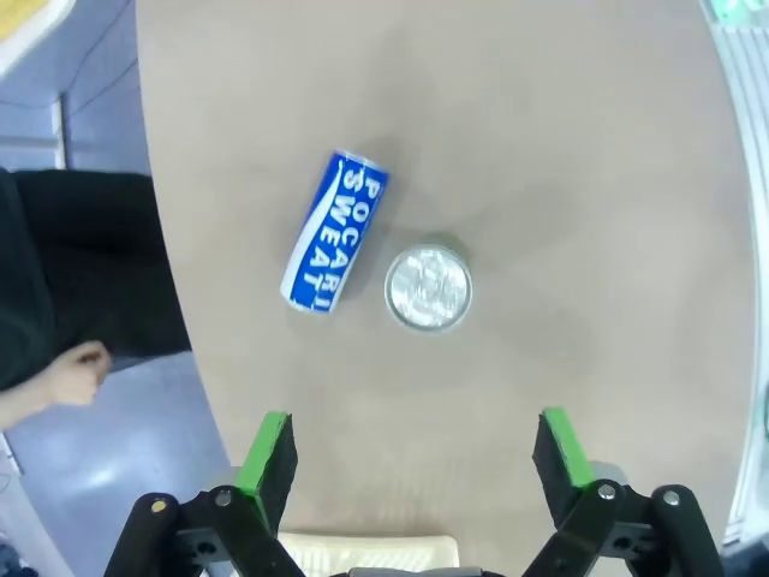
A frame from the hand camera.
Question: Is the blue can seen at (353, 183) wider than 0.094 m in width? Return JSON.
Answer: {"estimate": false}

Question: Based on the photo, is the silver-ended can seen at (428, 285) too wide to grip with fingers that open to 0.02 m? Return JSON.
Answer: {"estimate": true}

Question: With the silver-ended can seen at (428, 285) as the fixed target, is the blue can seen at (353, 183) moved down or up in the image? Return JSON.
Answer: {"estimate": "down"}

